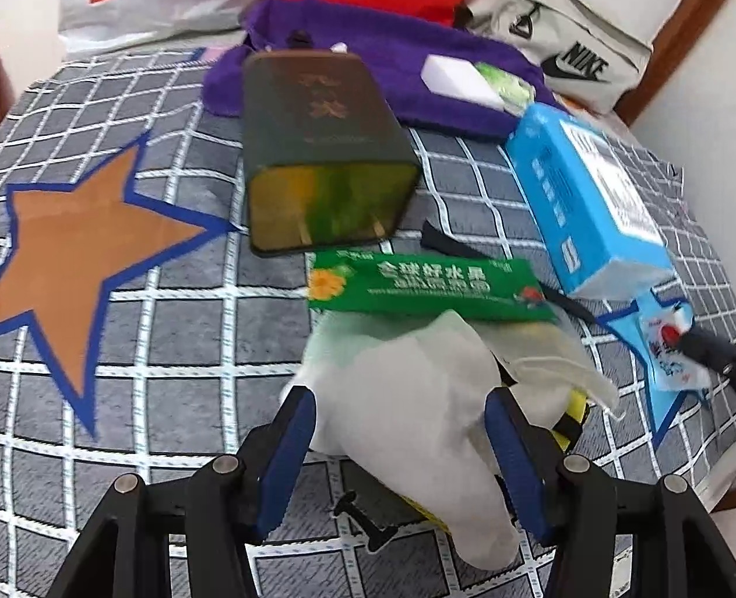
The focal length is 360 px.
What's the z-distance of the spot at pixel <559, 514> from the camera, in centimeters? Estimated at 5.8 cm.
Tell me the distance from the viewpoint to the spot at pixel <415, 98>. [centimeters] Looks like 23.9 cm.
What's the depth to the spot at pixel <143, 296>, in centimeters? It's 15.4 cm away.
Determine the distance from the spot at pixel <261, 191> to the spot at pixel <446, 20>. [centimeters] Somewhere around 40.3 cm.
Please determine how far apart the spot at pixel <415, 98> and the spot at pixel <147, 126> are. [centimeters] approx 20.4 cm
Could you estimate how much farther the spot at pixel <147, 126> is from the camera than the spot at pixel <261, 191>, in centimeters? About 6.6 cm further away.
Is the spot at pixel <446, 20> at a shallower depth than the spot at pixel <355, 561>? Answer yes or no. no
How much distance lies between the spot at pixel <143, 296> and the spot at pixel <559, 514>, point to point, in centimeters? roughly 18.6 cm
